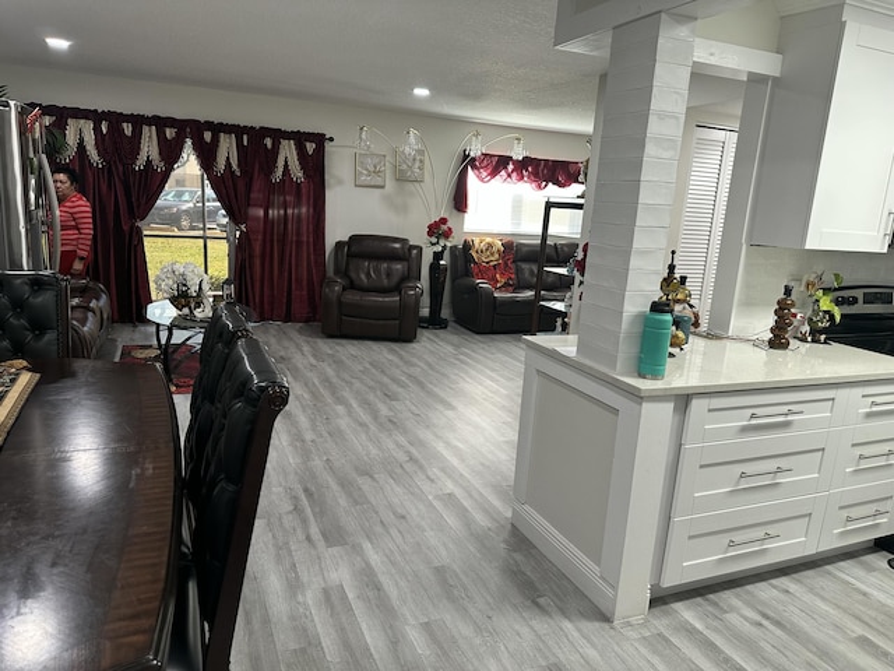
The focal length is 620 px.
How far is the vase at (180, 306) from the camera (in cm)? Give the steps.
Edges: (167, 299), (194, 299)
Actual span ~ 18.5 cm
Apparent span = 194 - 167 = 27 px
Distance from the camera = focal length * actual span / apparent span = 620 * 18.5 / 27 = 424.8 cm
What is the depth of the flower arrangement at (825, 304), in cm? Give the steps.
Edges: (822, 271), (822, 328)
Actual span ~ 26.5 cm
Apparent span = 328 - 271 = 57 px
Distance from the camera = focal length * actual span / apparent span = 620 * 26.5 / 57 = 288.2 cm
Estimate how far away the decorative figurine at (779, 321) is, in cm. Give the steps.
Edges: (787, 284), (778, 350)
Actual span ~ 28.6 cm
Apparent span = sqrt((787 - 778)**2 + (350 - 284)**2) = 67 px
Distance from the camera = focal length * actual span / apparent span = 620 * 28.6 / 67 = 264.7 cm
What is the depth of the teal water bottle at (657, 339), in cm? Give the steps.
Edges: (661, 299), (651, 379)
Actual span ~ 26.6 cm
Apparent span = sqrt((661 - 651)**2 + (379 - 299)**2) = 81 px
Distance from the camera = focal length * actual span / apparent span = 620 * 26.6 / 81 = 203.6 cm
